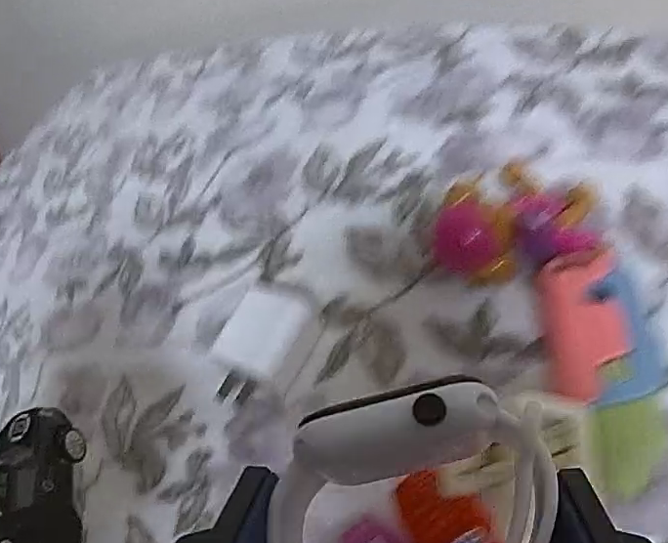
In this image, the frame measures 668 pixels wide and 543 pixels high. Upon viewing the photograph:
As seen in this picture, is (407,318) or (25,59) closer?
(407,318)

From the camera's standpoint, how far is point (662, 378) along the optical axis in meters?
0.212

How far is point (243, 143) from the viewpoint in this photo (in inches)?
17.99

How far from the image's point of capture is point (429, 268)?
0.299 metres

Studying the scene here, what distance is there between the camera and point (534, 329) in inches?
9.94

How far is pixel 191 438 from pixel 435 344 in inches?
5.15

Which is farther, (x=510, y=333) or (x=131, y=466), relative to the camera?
(x=131, y=466)

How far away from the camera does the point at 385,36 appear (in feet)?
1.592

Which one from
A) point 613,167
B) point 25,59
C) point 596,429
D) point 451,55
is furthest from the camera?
point 25,59

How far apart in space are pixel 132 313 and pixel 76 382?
5.8cm

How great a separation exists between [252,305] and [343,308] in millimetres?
46

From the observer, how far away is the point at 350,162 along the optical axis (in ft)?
1.254

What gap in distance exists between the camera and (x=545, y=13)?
1.356ft

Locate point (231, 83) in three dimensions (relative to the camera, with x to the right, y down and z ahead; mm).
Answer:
(-98, -176, 540)

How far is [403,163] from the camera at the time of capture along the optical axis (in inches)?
14.25

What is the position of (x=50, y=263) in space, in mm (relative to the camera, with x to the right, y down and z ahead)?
(-242, -11, 472)

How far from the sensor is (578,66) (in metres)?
0.359

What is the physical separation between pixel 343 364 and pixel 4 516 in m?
0.172

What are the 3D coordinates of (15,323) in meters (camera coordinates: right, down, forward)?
(-0.260, 0.037, 0.439)

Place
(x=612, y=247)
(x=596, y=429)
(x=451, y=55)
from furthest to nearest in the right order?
(x=451, y=55), (x=612, y=247), (x=596, y=429)

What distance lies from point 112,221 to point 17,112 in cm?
95.8

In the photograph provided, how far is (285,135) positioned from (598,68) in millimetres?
225

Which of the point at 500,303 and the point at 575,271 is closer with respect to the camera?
the point at 575,271
